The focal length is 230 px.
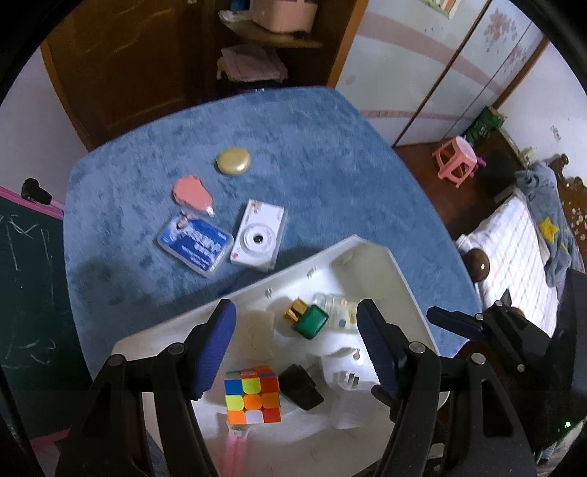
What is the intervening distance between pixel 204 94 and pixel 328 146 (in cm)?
116.3

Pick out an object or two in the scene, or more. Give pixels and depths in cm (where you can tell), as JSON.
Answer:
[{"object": "black charger", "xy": [300, 386], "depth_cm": 22.4}, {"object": "bed", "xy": [521, 257]}, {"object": "dark chalkboard", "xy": [25, 286]}, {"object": "gold lid", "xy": [233, 160], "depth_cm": 32.3}, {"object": "white tray", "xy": [400, 279], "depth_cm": 22.5}, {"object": "green gold-capped bottle", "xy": [307, 319], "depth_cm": 23.9}]

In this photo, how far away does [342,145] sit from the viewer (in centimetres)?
39.5

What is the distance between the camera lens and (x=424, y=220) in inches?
14.55

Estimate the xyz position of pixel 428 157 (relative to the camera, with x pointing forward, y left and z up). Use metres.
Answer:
(1.520, -1.106, 0.725)

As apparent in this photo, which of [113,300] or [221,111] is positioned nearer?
[113,300]

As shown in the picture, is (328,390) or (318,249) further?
(318,249)

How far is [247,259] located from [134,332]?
0.19 metres

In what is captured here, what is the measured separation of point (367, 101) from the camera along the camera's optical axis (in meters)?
0.89

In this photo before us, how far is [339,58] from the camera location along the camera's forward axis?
0.58 meters

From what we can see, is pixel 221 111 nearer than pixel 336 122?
Yes

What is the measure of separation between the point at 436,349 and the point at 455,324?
89mm

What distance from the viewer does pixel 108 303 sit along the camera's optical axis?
0.23m

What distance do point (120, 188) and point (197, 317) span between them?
27.3cm

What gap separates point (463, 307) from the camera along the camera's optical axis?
323 mm

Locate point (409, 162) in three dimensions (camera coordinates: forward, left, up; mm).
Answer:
(1425, -846, 606)

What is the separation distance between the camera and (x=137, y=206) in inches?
11.22

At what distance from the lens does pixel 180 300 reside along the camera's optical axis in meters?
0.26
